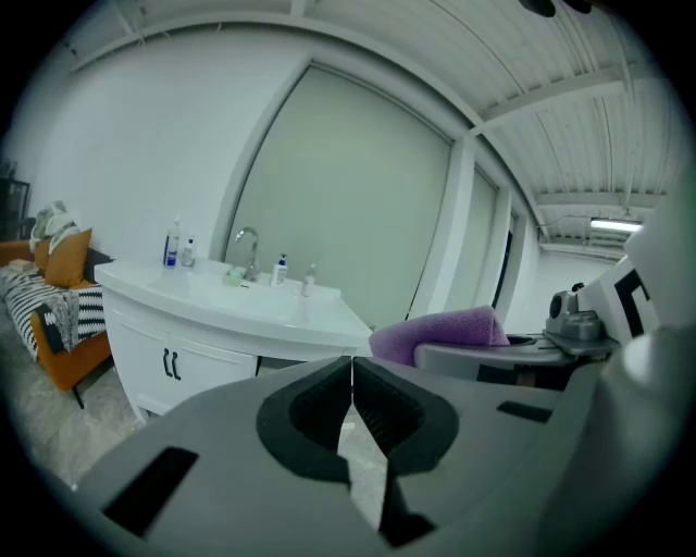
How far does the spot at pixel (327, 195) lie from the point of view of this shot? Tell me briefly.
The depth is 1037 millimetres.
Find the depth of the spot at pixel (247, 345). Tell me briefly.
Depth: 426 millimetres.
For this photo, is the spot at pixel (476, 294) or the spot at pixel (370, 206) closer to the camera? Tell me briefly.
That's the spot at pixel (370, 206).
